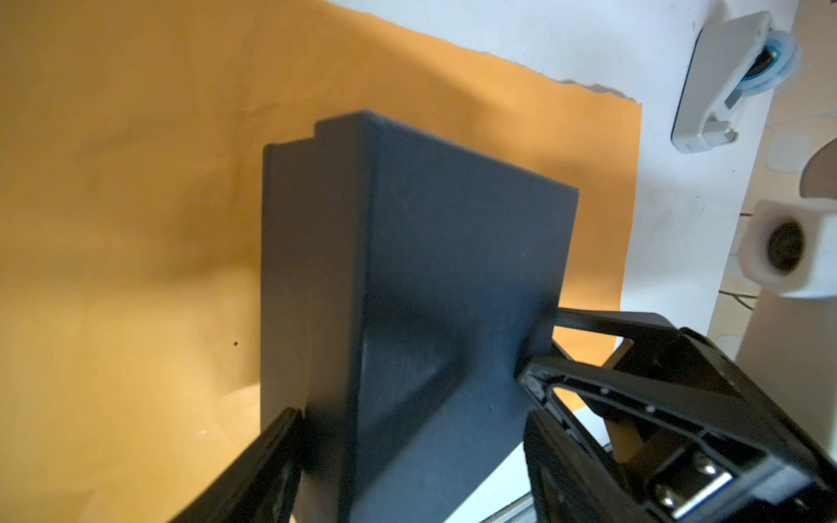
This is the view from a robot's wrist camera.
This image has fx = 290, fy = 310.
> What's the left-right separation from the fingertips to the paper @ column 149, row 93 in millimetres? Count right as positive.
-107
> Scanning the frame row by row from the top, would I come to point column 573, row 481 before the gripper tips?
no
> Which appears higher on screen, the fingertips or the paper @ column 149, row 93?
the paper @ column 149, row 93
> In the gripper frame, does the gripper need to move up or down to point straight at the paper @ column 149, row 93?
up
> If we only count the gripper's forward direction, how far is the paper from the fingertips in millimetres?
73
